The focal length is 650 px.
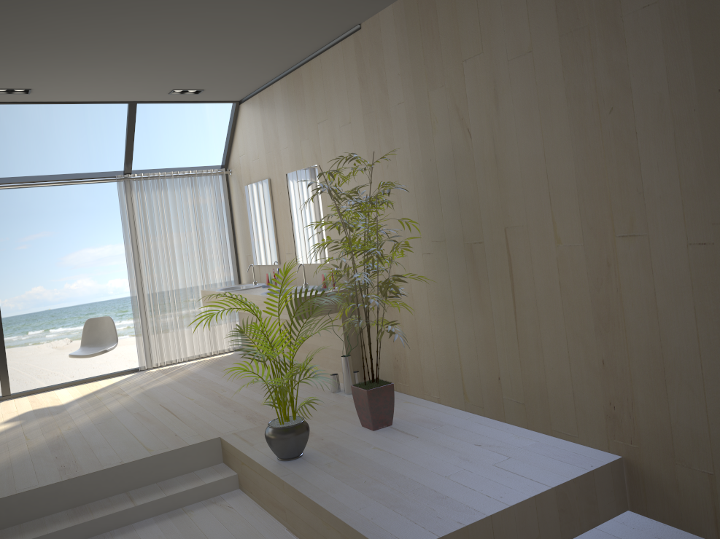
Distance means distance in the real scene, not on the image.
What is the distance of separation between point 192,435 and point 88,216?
13.2 m

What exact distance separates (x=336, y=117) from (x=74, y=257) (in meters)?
12.9

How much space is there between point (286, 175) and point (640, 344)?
3858 mm

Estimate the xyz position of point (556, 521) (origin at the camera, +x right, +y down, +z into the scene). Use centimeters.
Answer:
(89, 114, 300)

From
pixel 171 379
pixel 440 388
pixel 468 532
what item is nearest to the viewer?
pixel 468 532

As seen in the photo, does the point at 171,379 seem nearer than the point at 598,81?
No

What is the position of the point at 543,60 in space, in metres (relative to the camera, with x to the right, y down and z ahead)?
(0.95, -1.08, 3.27)

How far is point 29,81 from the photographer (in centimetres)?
513

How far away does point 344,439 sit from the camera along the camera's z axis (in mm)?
3982

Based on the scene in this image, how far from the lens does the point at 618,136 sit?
117 inches

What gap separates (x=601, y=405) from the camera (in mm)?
3303

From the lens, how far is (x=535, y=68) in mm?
3323

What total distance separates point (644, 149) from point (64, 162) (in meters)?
15.7

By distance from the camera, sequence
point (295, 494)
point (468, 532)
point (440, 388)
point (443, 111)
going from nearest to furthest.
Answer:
point (468, 532) → point (295, 494) → point (443, 111) → point (440, 388)

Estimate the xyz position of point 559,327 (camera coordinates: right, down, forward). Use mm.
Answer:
(1057, 306, 3462)

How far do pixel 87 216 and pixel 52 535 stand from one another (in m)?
13.8

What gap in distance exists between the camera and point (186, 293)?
7081mm

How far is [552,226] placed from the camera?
3394mm

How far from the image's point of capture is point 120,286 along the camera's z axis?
1644cm

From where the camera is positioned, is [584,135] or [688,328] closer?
[688,328]

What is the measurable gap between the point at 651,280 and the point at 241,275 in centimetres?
528

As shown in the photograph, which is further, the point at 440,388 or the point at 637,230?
the point at 440,388

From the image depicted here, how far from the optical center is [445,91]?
396 centimetres
